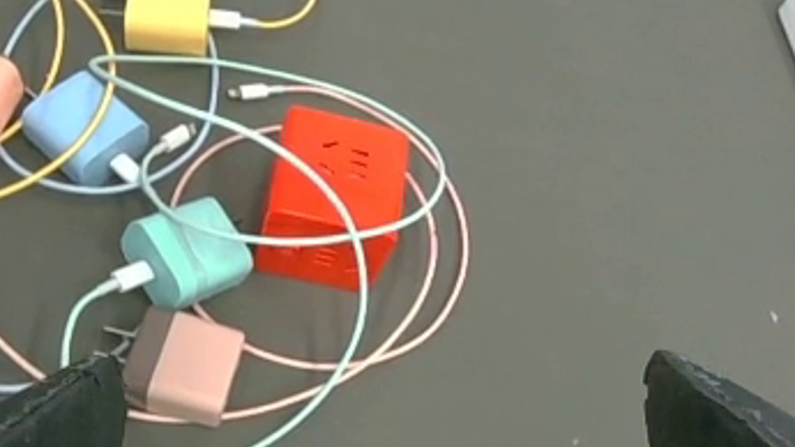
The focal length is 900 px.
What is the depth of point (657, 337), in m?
0.483
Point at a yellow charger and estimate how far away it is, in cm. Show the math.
Pixel: (167, 10)
Edge pixels: (124, 7), (211, 17)
Apparent span = sqrt((211 - 124)^2 + (17 - 7)^2) = 88 px
True span: about 4.5 cm
Distance from the camera = focal length * true span / apparent span = 900 * 4.5 / 88 = 46.0 cm
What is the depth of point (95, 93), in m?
0.433
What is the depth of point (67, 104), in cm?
42.5
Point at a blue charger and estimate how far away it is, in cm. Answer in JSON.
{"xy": [58, 114], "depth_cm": 42.2}
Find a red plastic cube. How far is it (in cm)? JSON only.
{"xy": [360, 155], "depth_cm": 41.7}
